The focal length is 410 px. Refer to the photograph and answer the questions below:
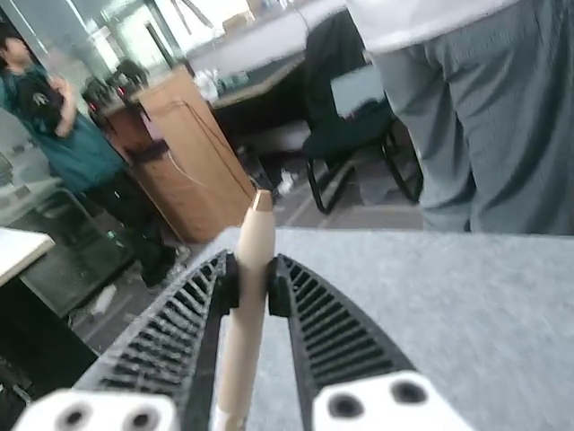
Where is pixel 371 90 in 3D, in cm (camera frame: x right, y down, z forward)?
(35.9, -48.2, 162.7)

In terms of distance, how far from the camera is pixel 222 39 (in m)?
2.304

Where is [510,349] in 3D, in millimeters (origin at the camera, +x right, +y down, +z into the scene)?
(188, 114, 336)

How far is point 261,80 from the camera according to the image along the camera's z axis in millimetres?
1914

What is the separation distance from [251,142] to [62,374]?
149.6cm

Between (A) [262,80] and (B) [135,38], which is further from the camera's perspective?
(B) [135,38]

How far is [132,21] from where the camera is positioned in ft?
8.313

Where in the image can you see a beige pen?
[256,229]

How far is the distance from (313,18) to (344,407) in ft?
6.940

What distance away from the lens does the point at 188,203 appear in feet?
6.693

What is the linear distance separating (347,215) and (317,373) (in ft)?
5.465

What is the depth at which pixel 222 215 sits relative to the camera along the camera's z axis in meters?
1.995

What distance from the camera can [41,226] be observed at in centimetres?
217.0

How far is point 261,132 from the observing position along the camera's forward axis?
2.341 metres

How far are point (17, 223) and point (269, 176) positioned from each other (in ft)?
4.385

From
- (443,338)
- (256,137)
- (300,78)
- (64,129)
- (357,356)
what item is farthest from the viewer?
(256,137)

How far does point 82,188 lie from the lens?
6.085ft

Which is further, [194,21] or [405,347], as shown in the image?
[194,21]
